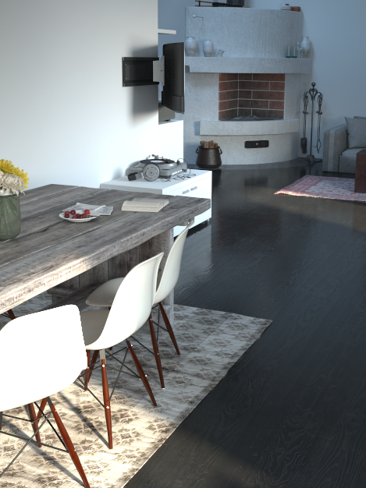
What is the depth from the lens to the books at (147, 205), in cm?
387.1
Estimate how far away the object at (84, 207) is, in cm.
377.4
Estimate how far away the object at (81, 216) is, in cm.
355.8
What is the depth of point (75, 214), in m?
3.534
